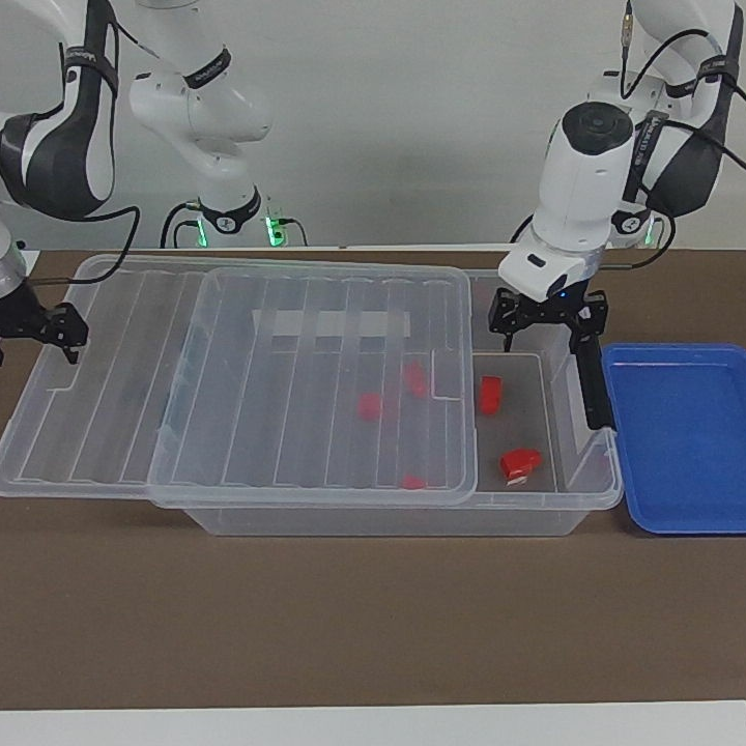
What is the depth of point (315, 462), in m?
0.777
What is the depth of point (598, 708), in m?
0.785
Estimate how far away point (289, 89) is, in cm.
162.2
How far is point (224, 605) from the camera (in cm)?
84.9
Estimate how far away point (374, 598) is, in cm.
85.9
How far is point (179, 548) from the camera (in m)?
0.894
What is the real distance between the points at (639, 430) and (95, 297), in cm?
84.6
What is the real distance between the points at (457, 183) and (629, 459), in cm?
117.0
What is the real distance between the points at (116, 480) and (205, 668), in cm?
26.7
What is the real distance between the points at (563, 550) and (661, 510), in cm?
16.4
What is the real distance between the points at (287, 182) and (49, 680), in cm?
142.0
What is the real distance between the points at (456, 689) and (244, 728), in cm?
26.1
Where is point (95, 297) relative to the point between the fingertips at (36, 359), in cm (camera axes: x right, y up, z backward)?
4.9, 8.9, -5.9
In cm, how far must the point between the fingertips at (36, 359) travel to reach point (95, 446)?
18.0
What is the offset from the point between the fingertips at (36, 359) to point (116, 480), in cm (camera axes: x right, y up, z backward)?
15.8, -14.6, 10.3
